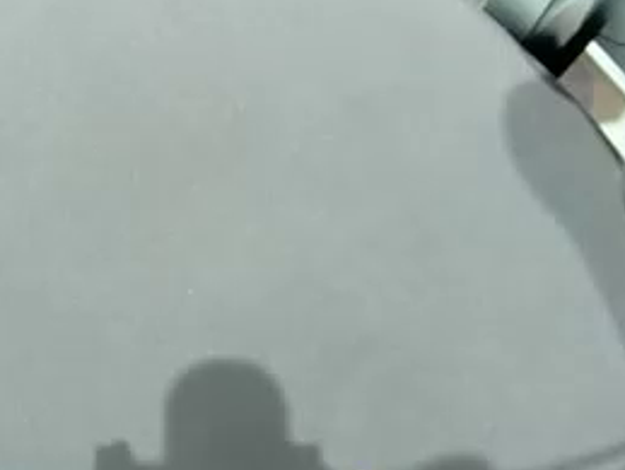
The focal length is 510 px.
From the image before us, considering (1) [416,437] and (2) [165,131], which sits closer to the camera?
(1) [416,437]

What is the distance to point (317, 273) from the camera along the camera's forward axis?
32.8 centimetres

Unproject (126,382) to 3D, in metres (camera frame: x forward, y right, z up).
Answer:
(0.273, -0.106, -0.085)

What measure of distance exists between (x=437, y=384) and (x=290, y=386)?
9.9 centimetres

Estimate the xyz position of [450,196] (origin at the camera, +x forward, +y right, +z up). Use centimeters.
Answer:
(37.8, 10.5, 3.1)

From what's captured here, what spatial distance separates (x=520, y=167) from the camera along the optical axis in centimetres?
41.0

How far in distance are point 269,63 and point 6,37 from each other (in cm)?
22.3

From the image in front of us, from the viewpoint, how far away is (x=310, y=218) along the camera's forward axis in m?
0.34

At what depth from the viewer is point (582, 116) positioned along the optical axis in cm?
46.7

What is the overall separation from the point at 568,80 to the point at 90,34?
2.652 feet

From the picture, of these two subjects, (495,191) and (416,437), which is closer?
(416,437)

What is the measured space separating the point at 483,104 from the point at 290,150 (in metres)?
0.19

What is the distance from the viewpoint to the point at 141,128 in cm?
34.2

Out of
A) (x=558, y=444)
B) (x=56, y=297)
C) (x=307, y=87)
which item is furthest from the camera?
(x=307, y=87)

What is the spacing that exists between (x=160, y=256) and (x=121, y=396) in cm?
9.0

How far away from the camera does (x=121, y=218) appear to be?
0.31m

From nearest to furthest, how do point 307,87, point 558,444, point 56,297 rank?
point 56,297 → point 558,444 → point 307,87

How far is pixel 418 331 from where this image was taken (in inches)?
12.98

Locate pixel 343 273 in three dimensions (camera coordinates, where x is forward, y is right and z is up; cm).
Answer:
(33.3, 2.1, -2.5)

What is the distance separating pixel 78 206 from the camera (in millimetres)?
309

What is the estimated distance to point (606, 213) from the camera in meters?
0.42

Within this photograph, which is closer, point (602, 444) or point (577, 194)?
point (602, 444)

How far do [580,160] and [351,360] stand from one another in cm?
30.7
